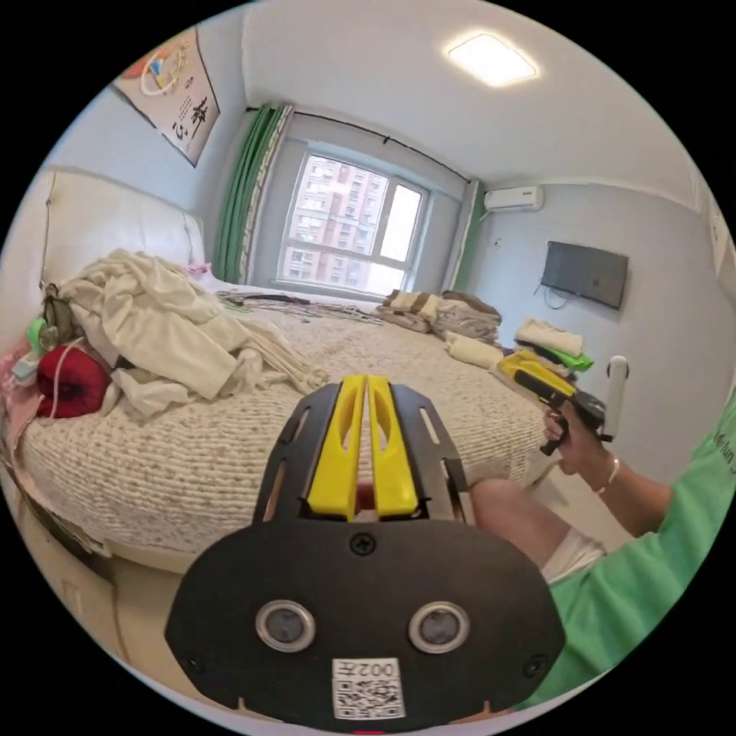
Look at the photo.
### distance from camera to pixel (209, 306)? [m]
0.376 metres

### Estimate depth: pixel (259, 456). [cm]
25.8 centimetres

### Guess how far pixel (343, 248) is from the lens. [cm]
261.8 centimetres

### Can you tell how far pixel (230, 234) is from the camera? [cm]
172.4 centimetres

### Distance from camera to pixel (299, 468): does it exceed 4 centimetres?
yes

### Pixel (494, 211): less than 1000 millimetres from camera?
no

